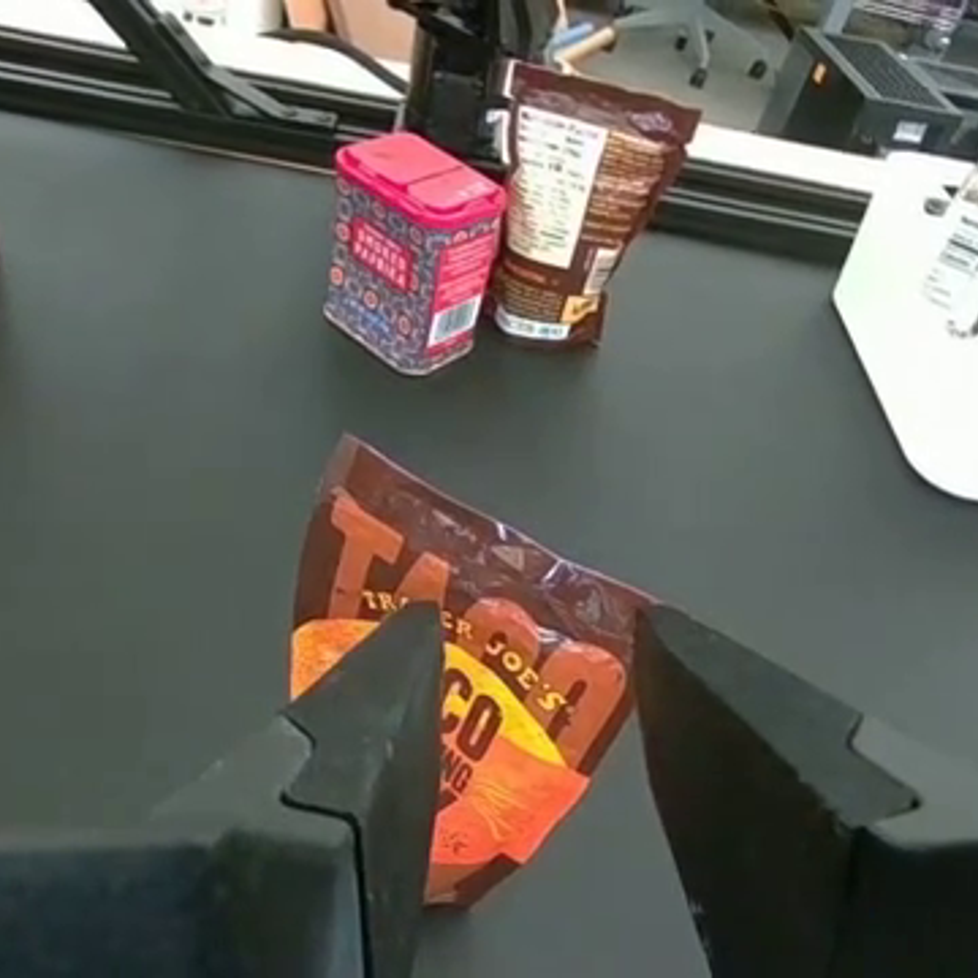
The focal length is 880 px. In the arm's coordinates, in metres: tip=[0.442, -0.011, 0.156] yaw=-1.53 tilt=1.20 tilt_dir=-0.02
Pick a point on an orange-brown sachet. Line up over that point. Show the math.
Orange-brown sachet: at (465, 713)
Going straight down, the gripper lands: below the picture
Error right in the picture: about 0.004 m
Error up in the picture: about 0.042 m
Picture right, in the arm's axes = (cos(yaw), sin(yaw)) = (cos(-1.53), sin(-1.53)) = (0.041, -0.999)
Picture up, in the arm's axes = (-sin(yaw), cos(yaw)) = (0.999, 0.041)
Move = error right * picture right + error up * picture up = 0.004 * (0.041, -0.999) + 0.042 * (0.999, 0.041) = (0.042, -0.002) m
Target = tip + move = (0.442, -0.011) + (0.042, -0.002) = (0.484, -0.013) m
Length of the move = sqrt(0.042^2 + (-0.002)^2) = 0.042 m
Lined up before the move (within 0.02 m)? 0.042 >= 0.02, so no
